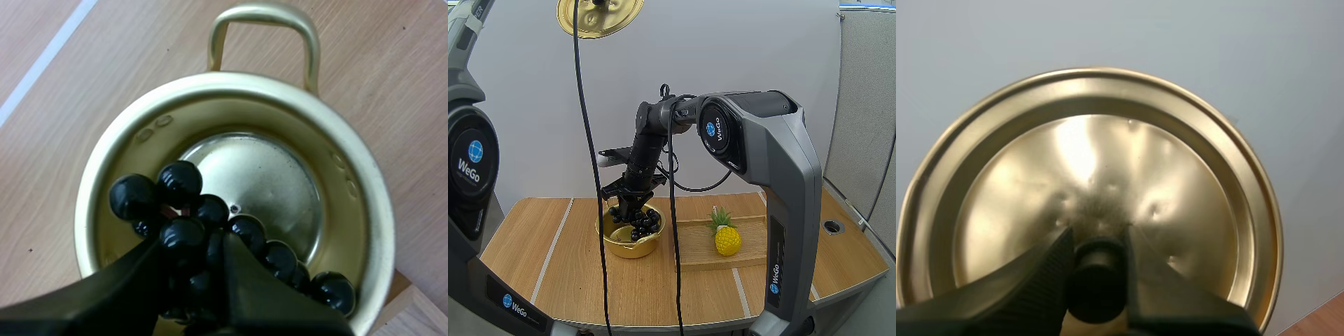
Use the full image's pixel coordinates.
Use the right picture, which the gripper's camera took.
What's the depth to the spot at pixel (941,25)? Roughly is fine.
Approximately 27 cm.
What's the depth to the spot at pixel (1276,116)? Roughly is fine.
Approximately 36 cm.
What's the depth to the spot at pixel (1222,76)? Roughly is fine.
Approximately 33 cm.
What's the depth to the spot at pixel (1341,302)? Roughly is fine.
Approximately 54 cm.
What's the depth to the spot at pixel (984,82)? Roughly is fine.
Approximately 29 cm.
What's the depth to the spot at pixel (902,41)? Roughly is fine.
Approximately 26 cm.
